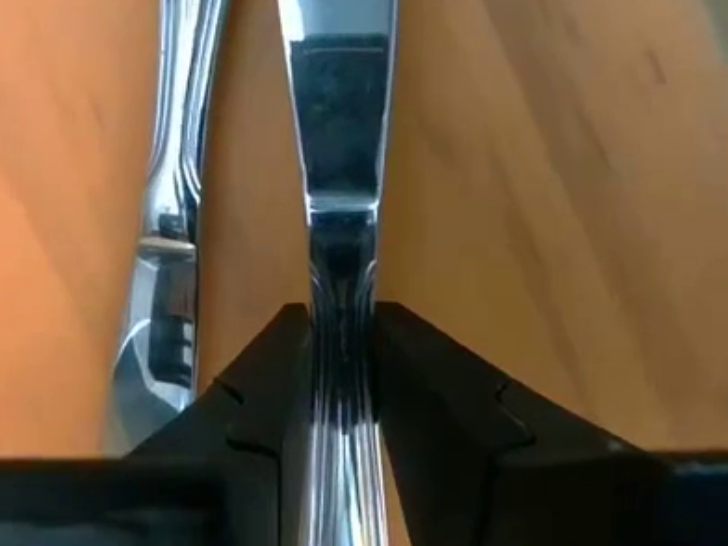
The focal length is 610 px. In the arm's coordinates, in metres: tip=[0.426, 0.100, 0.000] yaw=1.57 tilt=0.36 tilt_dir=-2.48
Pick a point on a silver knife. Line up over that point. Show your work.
Silver knife: at (335, 288)
Spot straight below the gripper: (349, 327)
Gap right in the image: about -0.002 m
Gap up in the image: about 0.008 m
Image right, in the arm's axes = (cos(yaw), sin(yaw)) = (cos(1.57), sin(1.57)) = (0.001, 1.000)
Image up, in the arm's axes = (-sin(yaw), cos(yaw)) = (-1.000, 0.001)
Move = gap right * image right + gap up * image up = -0.002 * (0.001, 1.000) + 0.008 * (-1.000, 0.001) = (-0.008, -0.002) m
Goal = tip + move = (0.426, 0.100) + (-0.008, -0.002) = (0.418, 0.098) m
Distance to move = sqrt((-0.008)^2 + (-0.002)^2) = 0.008 m
Lined up to begin with (within 0.02 m)? 0.008 < 0.02, so yes
